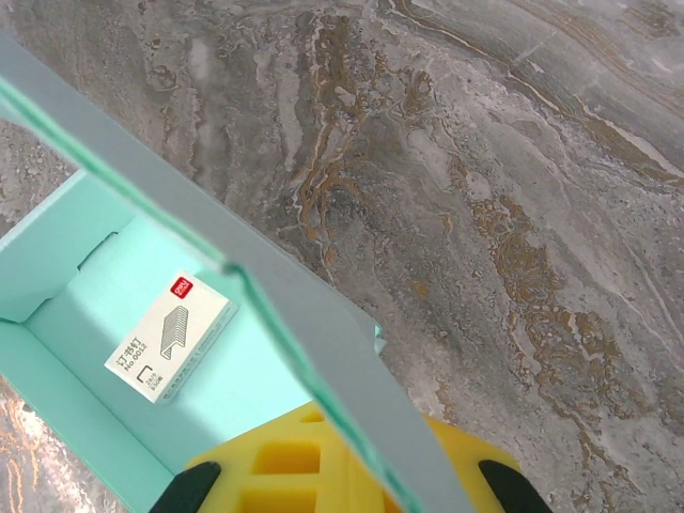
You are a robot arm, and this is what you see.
- What's farther from the viewpoint: the point at (x=269, y=82) or the point at (x=554, y=254)? Tell me briefly.
- the point at (x=269, y=82)
- Tell me the distance from the camera to the point at (x=624, y=422). Tell me briefly.
- The depth is 18.2 cm.
- dist the point at (x=554, y=254) to the point at (x=145, y=234)? Tell me briefly.
- 21.0 cm or so.
- How much is the distance from the point at (x=18, y=277) to the point at (x=624, y=422)? Tell me briefly.
- ~28.2 cm
- Could you estimate how far the point at (x=145, y=234) is from the camera? Tell me briefly.
- That's 21.9 cm.
- How far from the camera would you say the point at (x=230, y=409) is? Tell me briefly.
- Looks like 18.9 cm.
- how far away is the point at (x=269, y=82) from the point at (x=224, y=363)
Tell me briefly.
- ~16.6 cm
- Say the depth of the point at (x=224, y=363). Tell me briefly.
- Roughly 19.5 cm.
